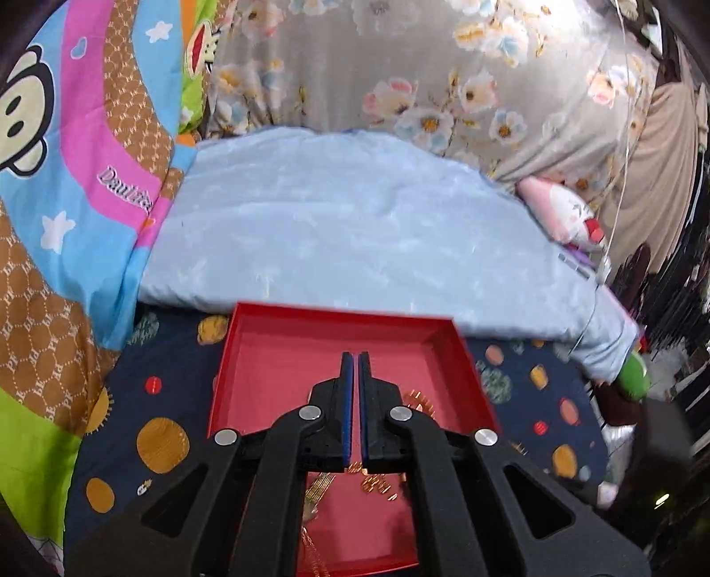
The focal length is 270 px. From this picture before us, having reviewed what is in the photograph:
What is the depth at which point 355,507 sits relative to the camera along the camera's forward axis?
172 millimetres

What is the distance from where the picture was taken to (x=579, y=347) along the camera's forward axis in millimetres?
411

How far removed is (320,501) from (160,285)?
27.8 cm

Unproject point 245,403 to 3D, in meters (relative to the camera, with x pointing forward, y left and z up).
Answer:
(0.223, 0.102, -0.106)

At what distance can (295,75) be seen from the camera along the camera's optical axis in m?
0.700

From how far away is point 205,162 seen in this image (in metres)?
0.537

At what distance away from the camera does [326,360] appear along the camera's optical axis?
28.2 centimetres

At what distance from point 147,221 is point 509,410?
0.543 m

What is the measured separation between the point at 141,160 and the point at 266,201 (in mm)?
248

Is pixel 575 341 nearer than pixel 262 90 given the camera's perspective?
Yes

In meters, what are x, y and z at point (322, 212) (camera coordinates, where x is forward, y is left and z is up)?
(0.455, 0.056, 0.130)

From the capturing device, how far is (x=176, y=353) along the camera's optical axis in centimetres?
24.1

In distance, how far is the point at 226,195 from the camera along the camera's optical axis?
426 millimetres

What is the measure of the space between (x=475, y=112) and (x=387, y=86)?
0.338 metres

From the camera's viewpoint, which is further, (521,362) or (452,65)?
(452,65)

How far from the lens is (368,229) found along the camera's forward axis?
44.8 cm

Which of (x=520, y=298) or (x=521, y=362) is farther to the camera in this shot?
(x=520, y=298)
